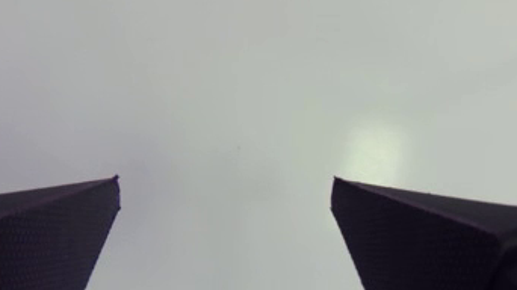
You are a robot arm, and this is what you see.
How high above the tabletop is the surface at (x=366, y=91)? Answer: approx. 0.000 m
